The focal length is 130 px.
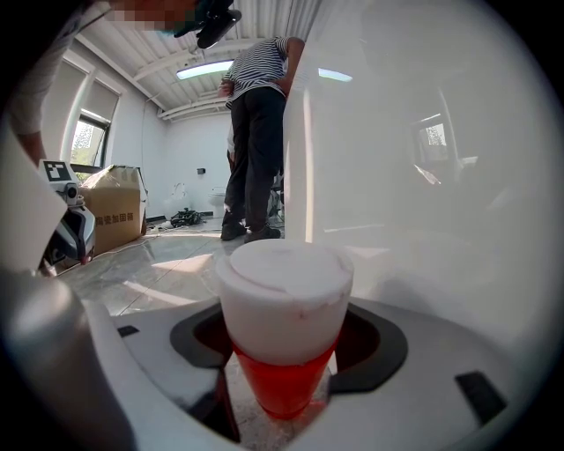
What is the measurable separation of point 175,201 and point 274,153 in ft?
9.175

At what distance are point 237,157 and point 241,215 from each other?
0.395m

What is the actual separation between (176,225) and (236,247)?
1246 millimetres

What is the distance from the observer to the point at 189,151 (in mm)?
2570

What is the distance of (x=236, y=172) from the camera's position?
0.799m

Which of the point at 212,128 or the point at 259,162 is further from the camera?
the point at 212,128

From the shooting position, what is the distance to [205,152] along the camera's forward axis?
8.727 feet

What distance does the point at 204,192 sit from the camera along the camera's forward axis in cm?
285.9

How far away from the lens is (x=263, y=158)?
2.102 feet

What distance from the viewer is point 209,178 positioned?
280.9 centimetres

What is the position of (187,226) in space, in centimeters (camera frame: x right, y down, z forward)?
(-125.5, -1.9, 149.2)

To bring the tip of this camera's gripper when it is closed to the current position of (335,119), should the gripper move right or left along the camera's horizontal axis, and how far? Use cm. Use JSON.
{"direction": "right", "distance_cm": 7.0}

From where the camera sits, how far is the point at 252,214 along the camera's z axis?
2.371ft

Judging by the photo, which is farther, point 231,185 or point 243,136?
point 231,185

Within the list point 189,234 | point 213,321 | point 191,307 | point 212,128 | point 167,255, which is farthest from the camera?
point 212,128

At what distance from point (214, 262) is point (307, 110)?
0.609m

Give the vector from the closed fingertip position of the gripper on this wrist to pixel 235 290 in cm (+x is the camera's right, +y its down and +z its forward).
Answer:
(-1.5, -2.5, -5.2)

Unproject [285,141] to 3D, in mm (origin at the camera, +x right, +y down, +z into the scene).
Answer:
(5, -298, 408)

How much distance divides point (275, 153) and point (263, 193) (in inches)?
8.81

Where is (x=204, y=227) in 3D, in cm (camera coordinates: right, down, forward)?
(-93.0, -0.7, 141.8)

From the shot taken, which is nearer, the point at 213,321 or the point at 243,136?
the point at 213,321

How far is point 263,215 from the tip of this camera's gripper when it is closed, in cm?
66.1

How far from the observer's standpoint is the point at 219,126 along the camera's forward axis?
101.45 inches

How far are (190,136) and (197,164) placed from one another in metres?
0.804

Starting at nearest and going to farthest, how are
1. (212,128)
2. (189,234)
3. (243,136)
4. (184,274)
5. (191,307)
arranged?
1. (191,307)
2. (184,274)
3. (243,136)
4. (189,234)
5. (212,128)

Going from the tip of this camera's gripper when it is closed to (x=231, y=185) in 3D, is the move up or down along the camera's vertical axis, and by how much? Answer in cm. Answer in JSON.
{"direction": "up", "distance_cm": 34.0}

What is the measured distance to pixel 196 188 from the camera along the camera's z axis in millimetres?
2794
